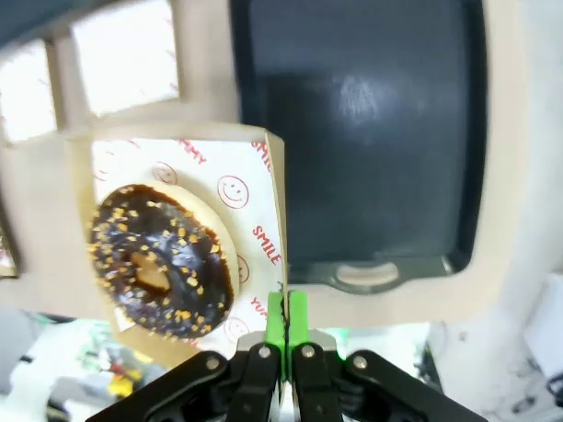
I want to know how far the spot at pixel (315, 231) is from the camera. 423 millimeters
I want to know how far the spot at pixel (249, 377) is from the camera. 88 millimeters
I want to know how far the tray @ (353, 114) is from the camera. 362 millimeters
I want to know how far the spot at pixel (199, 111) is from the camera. 381 millimeters
